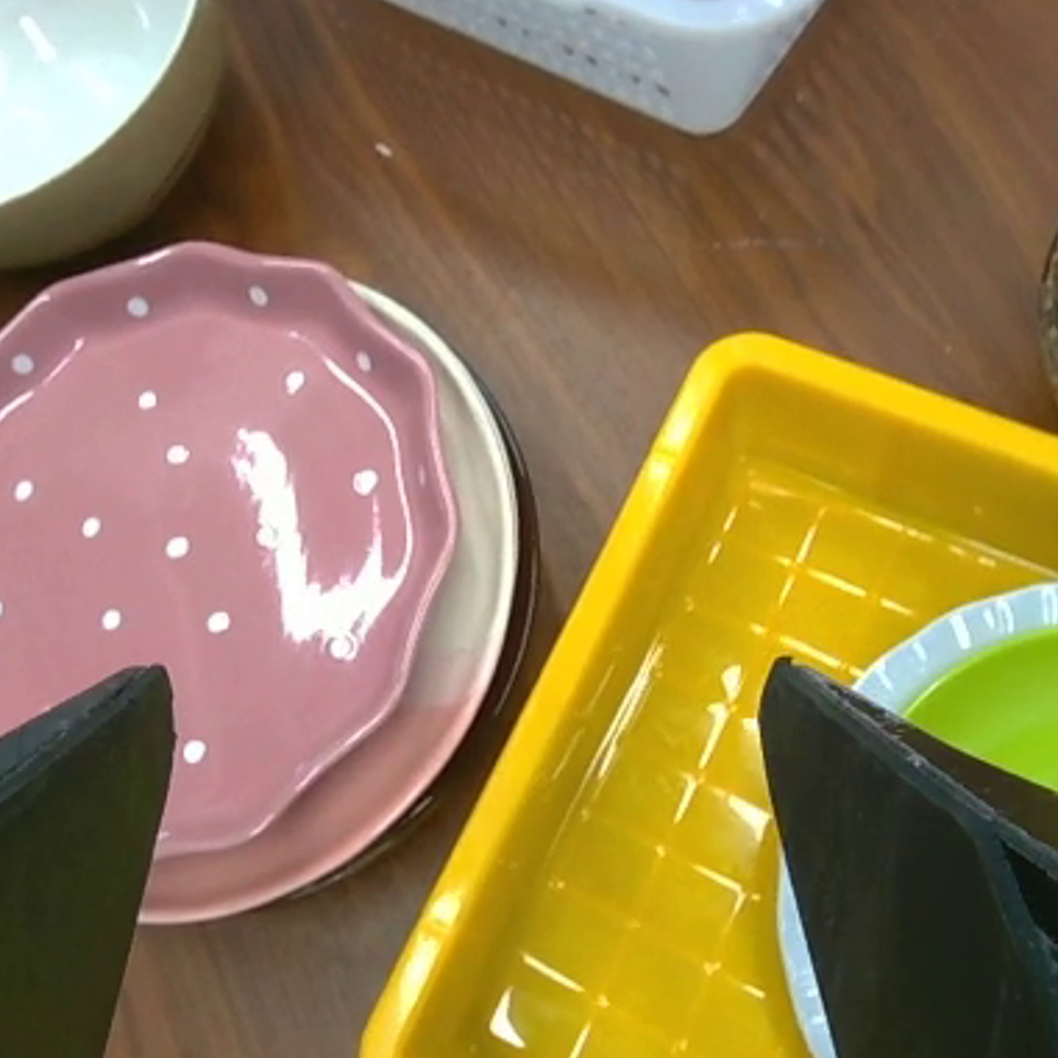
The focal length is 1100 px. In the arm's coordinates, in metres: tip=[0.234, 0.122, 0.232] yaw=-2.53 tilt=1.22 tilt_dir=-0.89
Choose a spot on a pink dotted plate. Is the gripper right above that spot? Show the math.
Pink dotted plate: pixel (182, 471)
Where the gripper would land: (594, 836)
Gap right in the picture ~ -0.118 m
Gap up in the picture ~ 0.106 m
Picture right, in the arm's axes = (cos(yaw), sin(yaw)) = (cos(-2.53), sin(-2.53)) = (-0.819, -0.574)
Picture up, in the arm's axes = (-sin(yaw), cos(yaw)) = (0.574, -0.819)
Move = gap right * picture right + gap up * picture up = -0.118 * (-0.819, -0.574) + 0.106 * (0.574, -0.819) = (0.157, -0.019) m
New position = tip + move = (0.234, 0.122) + (0.157, -0.019) = (0.391, 0.103) m
Distance to move = sqrt(0.157**2 + (-0.019)**2) = 0.158 m
Lined up (within 0.02 m)? 0.158 >= 0.02, so no
